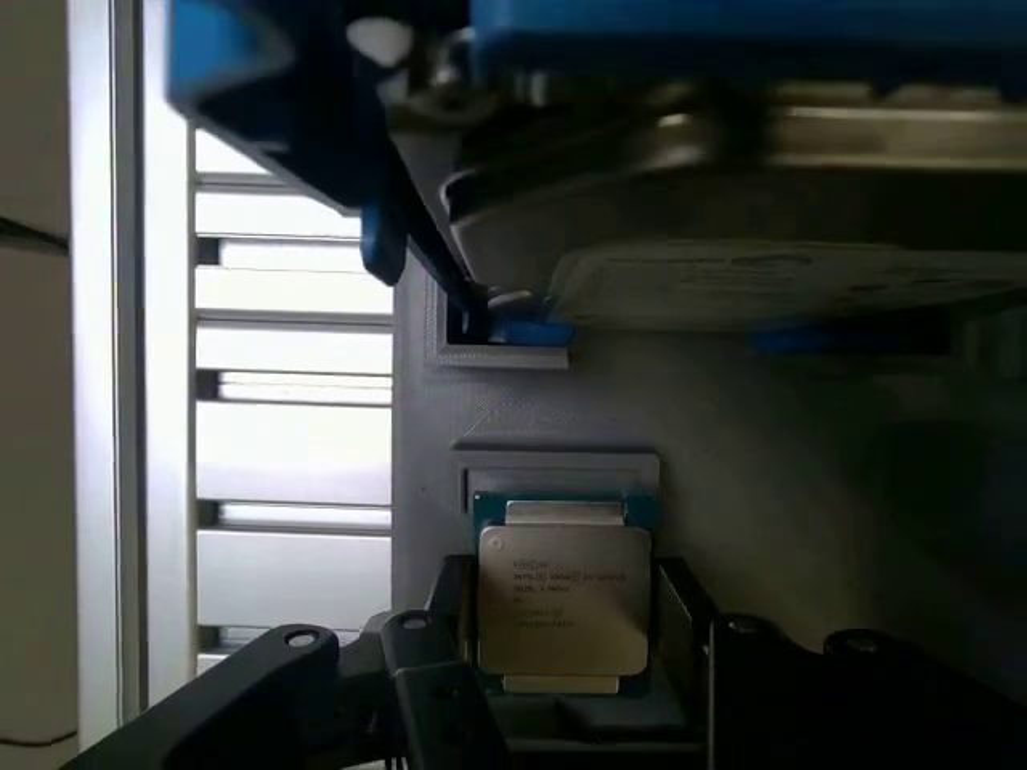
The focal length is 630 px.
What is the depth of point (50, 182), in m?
0.976
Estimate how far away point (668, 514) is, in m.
0.181
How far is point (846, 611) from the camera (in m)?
0.182
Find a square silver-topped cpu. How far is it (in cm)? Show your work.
Location: (562, 586)
Edges: (478, 600), (649, 600)
Size in the image = 649 - 478 = 171 px
Real size ~ 3.8 cm
Depth = focal length * real size / size in the image = 630 * 3.8 / 171 = 14.0 cm
